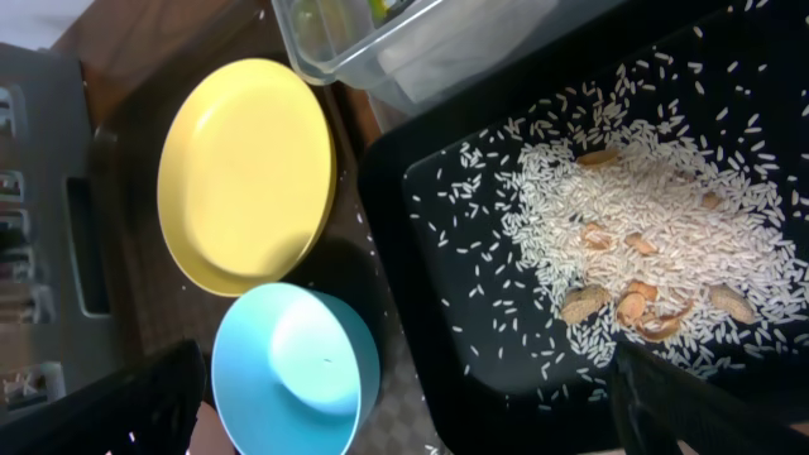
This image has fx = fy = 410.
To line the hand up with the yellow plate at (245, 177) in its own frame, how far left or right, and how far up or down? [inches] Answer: 5.0 in to the left, 1.2 in down.
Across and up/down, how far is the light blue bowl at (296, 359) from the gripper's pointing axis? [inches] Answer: 3.0 in to the left, 5.6 in down.
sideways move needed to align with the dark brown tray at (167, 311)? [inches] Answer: 8.4 in to the left.
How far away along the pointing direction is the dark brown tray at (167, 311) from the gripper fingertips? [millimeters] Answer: 232 mm.
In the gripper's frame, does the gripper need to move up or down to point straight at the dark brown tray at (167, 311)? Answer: Down.
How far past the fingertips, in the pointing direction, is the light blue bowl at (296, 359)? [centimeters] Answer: 15.8 cm.
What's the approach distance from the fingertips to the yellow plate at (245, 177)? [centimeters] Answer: 24.6 cm.
